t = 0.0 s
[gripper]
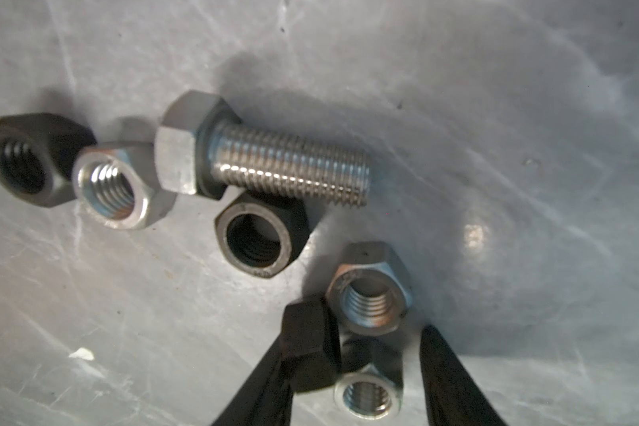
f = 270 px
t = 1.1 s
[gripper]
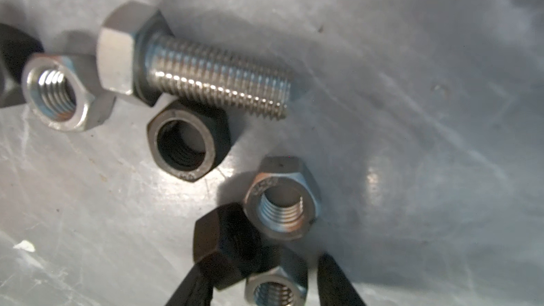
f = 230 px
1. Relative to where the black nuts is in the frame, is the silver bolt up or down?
up
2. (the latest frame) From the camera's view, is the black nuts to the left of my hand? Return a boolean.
True
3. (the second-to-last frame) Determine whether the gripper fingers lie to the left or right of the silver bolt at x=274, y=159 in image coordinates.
right
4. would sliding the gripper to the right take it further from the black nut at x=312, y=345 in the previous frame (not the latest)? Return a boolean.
True
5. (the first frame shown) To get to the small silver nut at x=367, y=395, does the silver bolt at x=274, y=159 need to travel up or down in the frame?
down
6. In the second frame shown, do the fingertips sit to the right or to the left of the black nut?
right
